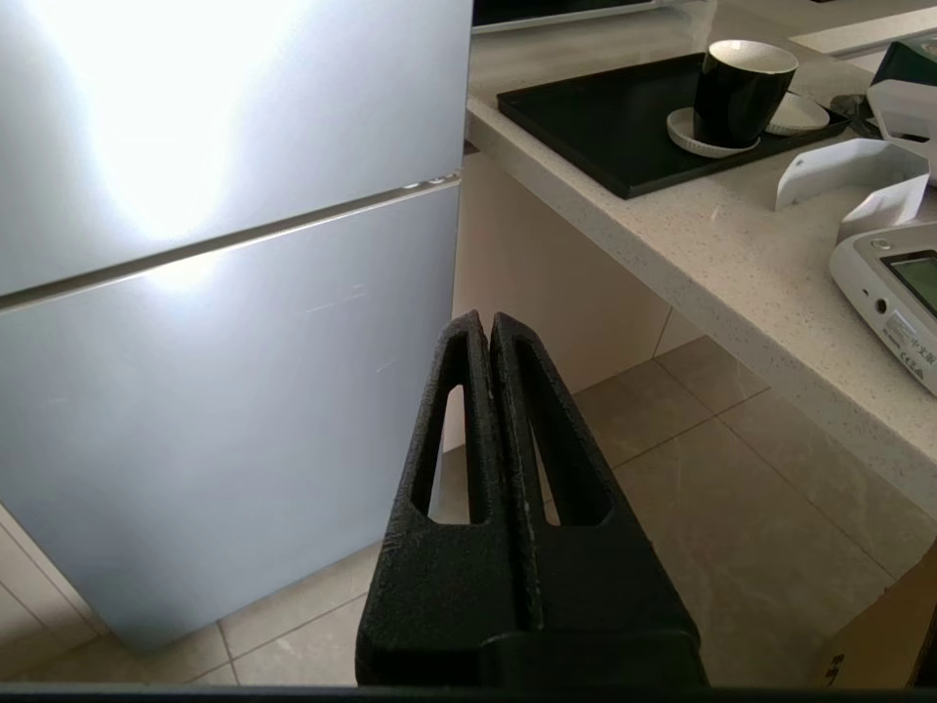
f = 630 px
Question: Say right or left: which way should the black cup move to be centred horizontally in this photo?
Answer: Left

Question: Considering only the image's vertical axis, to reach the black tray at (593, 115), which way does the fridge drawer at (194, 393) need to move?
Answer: Up

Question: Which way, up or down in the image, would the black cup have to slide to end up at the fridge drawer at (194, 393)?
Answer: Down

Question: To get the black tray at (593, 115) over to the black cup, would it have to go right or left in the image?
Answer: Right

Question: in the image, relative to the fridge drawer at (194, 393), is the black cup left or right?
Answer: Right

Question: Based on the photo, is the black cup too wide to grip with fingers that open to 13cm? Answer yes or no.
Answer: No

